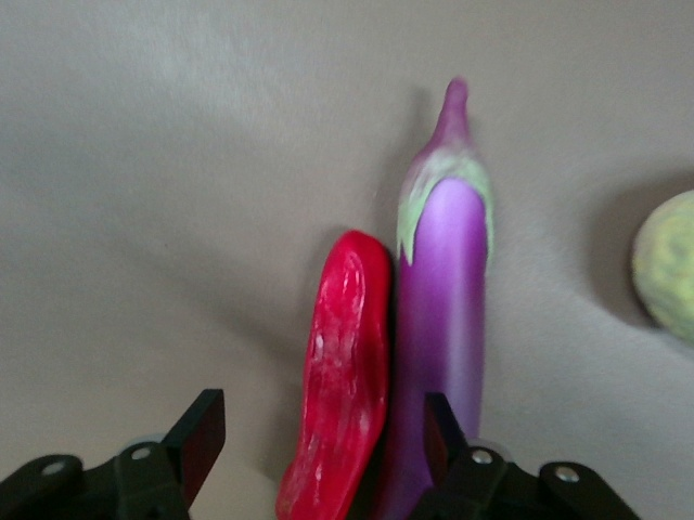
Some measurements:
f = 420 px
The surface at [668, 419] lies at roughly one hundred ninety-eight millimetres from the camera.
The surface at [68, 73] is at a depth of one hundred ninety-two millimetres.
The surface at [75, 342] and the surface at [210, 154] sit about one hundred seventeen millimetres from each other.
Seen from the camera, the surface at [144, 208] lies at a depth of one hundred ninety-nine millimetres.
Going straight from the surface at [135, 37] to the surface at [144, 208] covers seventy-seven millimetres.
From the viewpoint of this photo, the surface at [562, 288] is one hundred ninety-three millimetres away.
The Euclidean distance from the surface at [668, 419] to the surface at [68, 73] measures three hundred twenty-four millimetres.
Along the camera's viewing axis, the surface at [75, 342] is two hundred nine millimetres out.
